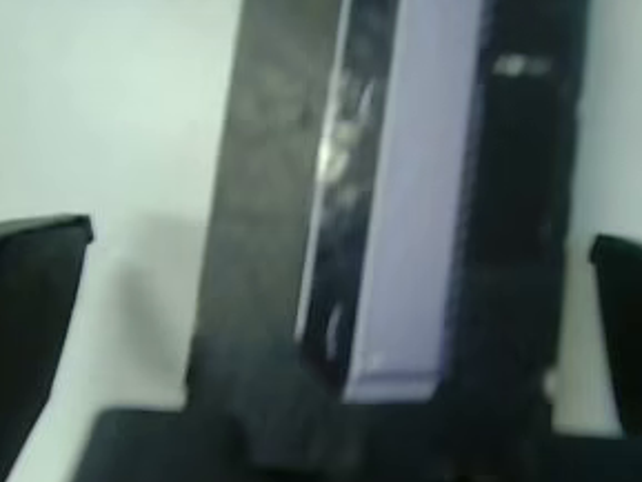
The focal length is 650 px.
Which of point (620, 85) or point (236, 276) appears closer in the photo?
point (236, 276)

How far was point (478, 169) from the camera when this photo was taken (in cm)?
9.5

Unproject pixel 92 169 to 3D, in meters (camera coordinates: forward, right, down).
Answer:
(0.132, -0.045, -0.014)

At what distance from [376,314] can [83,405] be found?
64mm

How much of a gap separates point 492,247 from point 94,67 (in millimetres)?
90

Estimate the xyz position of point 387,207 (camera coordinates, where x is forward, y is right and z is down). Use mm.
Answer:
(95, 10, -5)

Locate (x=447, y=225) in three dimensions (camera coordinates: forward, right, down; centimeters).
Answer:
(9.4, 1.8, -0.2)

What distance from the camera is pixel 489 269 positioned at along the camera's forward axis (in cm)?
9.2

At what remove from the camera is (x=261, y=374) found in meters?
0.092

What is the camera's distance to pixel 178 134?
132mm

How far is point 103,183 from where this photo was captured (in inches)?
5.17

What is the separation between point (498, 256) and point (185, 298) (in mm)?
61

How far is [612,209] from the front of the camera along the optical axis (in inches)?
4.68

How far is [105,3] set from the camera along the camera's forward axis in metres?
0.140

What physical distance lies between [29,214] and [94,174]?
0.049ft

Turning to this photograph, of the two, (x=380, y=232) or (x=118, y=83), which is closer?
(x=380, y=232)

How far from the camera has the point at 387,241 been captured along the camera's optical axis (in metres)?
0.094

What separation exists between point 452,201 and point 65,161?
80mm

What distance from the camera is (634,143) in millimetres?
121

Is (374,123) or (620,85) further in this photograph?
(620,85)

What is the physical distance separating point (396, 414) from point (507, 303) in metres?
0.022
